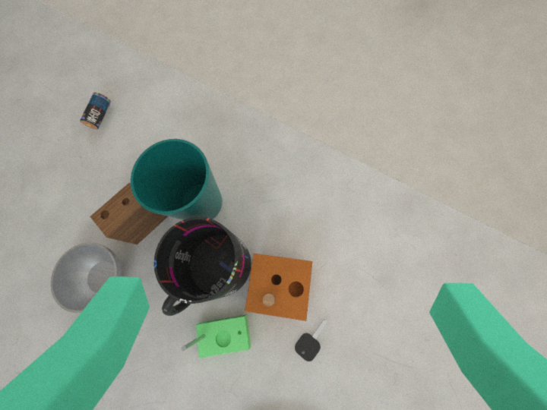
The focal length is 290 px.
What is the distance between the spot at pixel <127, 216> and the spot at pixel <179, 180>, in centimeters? 8.0
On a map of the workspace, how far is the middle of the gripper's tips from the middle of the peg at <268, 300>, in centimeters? 2.9
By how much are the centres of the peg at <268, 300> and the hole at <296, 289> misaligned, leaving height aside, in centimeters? 3.0
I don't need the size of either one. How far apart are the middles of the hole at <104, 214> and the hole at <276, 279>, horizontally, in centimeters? 21.7
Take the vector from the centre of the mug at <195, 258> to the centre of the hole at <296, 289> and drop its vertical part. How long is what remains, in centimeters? 10.5
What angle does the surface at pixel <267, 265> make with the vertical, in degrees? 90
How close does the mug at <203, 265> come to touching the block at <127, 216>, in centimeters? 6.1
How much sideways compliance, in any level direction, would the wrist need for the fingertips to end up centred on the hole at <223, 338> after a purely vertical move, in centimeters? 10.6
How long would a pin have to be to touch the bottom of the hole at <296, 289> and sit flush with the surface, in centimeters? 1.6
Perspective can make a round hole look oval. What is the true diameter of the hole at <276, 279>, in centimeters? 1.2
